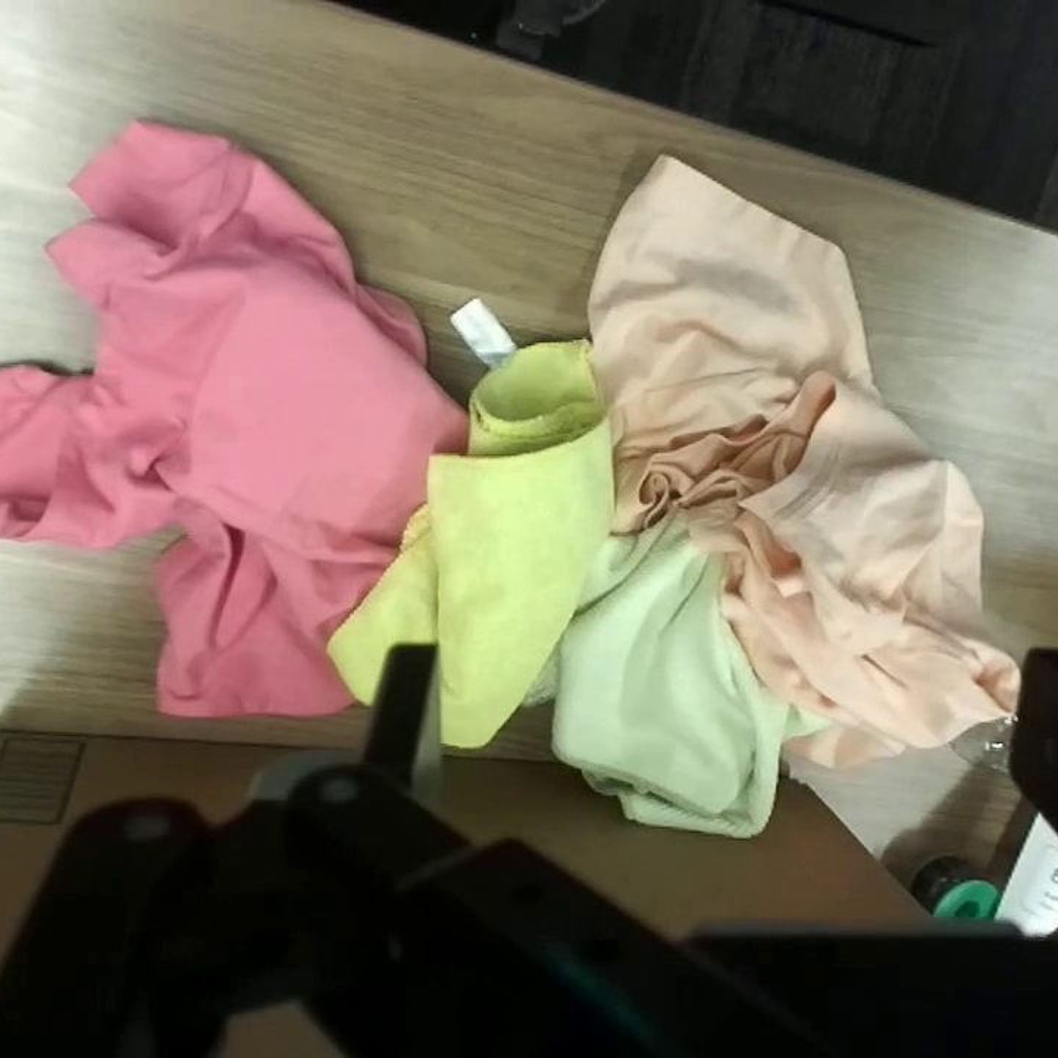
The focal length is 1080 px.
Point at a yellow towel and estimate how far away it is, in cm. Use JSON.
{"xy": [525, 545], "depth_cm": 49.9}
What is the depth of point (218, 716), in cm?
55.1
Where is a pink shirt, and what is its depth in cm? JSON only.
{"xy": [304, 397], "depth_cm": 48.0}
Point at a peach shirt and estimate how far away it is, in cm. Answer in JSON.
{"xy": [860, 545], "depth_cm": 53.6}
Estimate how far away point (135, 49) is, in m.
0.473
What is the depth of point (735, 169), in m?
0.543
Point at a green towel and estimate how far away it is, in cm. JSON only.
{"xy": [663, 691], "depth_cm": 56.5}
